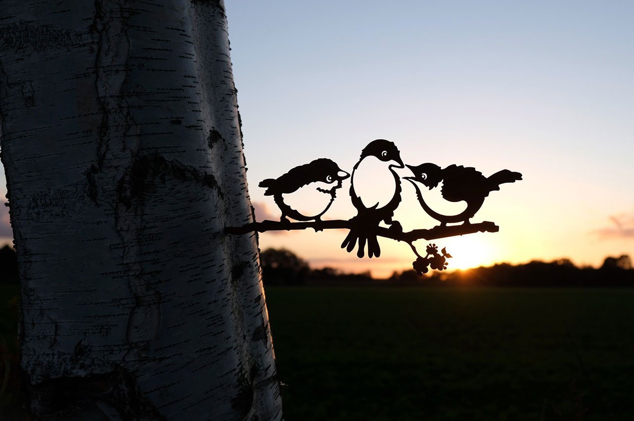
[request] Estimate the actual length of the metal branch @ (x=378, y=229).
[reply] 28.5 cm.
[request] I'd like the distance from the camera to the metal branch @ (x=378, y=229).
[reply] 80.0 cm.
